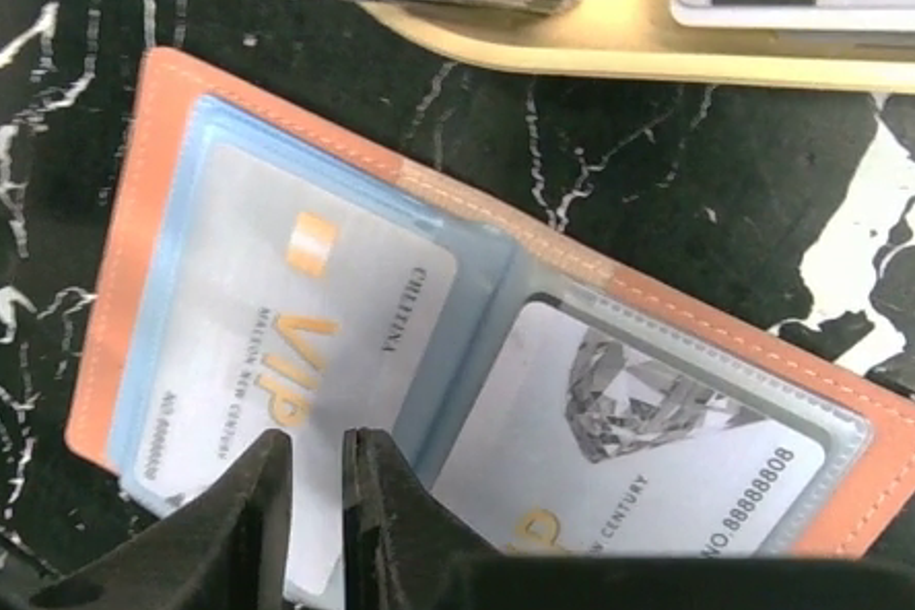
Prompt: Scanning the photo from its right edge to its left, does the centre come after or before the tan tray located at (621, 34)?
Response: after

Prompt: If you swept your gaze across the photo from one side edge to the other, which edge, left or right, should you start from to reach the tan tray located at (621, 34) as early as possible?
Response: right

